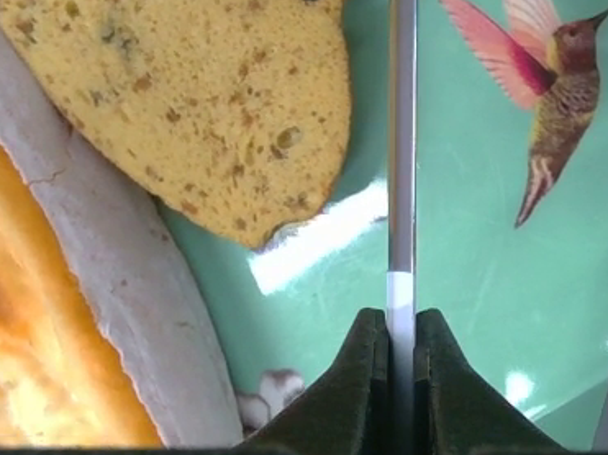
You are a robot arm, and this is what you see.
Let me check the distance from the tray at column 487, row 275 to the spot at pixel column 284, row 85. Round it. 8 cm
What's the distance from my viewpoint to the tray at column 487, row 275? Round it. 20 cm
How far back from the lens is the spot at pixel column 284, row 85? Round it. 19 cm
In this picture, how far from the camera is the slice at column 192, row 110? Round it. 20 cm
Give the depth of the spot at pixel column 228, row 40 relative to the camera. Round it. 19 cm
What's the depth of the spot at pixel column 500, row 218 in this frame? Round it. 20 cm
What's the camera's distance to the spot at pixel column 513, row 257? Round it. 20 cm
